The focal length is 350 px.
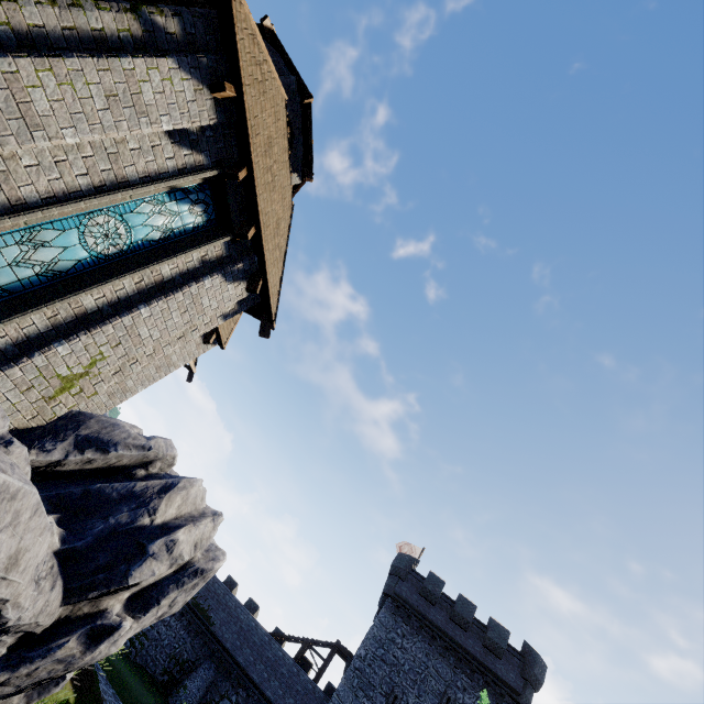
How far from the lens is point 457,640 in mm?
24938

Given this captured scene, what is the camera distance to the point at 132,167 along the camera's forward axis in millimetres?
6035

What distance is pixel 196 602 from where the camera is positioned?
95.0 ft

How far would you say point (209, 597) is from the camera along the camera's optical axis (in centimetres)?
2922

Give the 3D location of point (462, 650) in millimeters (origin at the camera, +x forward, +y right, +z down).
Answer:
(24672, 7749, 20933)

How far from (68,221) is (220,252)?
2.90m

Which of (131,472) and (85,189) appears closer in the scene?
(85,189)

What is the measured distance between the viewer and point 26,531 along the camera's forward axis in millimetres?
4465

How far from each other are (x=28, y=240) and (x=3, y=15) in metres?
2.75

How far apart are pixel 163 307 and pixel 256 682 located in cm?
3092

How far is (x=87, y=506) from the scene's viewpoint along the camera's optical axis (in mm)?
6832

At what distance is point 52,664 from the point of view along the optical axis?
19.9ft

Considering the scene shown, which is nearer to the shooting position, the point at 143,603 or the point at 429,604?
the point at 143,603

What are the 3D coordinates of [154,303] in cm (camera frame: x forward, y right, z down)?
(719, -403, -100)

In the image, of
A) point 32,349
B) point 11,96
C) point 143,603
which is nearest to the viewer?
point 11,96

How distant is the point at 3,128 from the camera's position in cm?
451

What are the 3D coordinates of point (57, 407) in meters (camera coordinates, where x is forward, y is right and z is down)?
(6.71, -5.61, 1.06)

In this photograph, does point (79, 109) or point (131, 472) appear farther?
point (131, 472)

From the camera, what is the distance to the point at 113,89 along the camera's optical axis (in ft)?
17.1

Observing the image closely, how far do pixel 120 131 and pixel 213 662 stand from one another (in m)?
34.9

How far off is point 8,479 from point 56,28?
18.9 feet

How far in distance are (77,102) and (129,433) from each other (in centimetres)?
608

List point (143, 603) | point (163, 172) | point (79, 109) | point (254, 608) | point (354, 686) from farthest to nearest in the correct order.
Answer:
point (254, 608) → point (354, 686) → point (143, 603) → point (163, 172) → point (79, 109)
